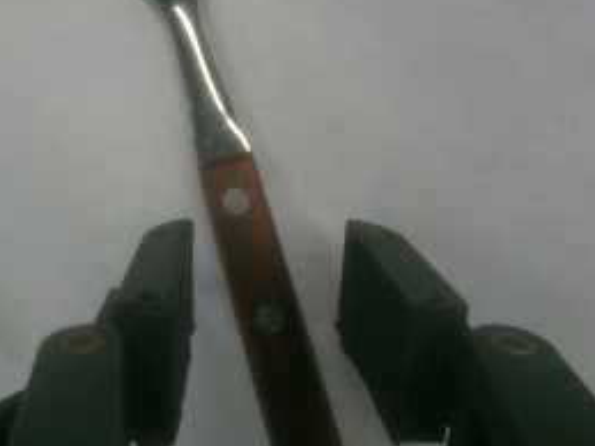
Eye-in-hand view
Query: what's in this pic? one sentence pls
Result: A utensil with a shiny metal neck and a riveted brown handle lies on a plain whitish surface, its head cut off at the top of the frame, with dark gripper fingers in the foreground.
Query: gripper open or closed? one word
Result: Open
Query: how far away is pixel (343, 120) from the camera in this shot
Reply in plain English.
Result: About 122 mm from the camera.
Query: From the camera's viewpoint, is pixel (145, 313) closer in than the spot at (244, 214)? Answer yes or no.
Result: Yes
